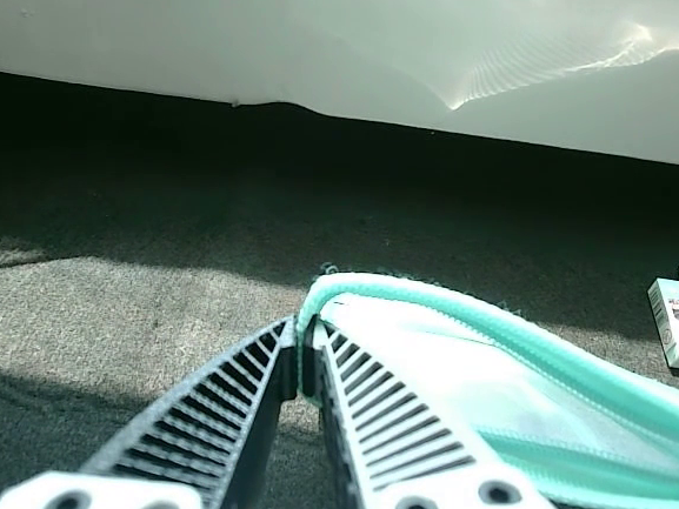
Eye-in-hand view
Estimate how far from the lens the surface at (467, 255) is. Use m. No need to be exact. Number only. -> 0.39
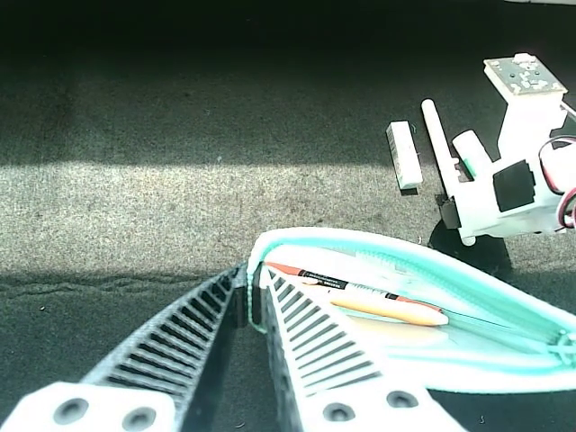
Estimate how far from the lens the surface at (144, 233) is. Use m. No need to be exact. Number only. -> 0.32
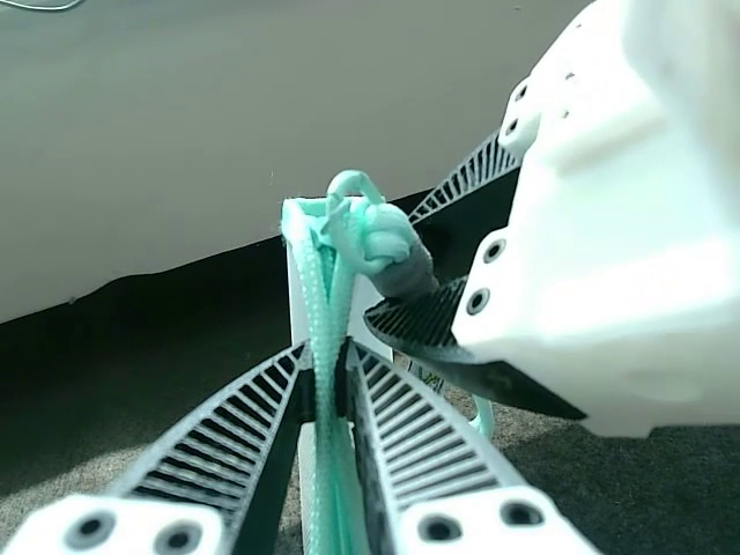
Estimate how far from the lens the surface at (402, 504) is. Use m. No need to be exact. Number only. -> 0.08
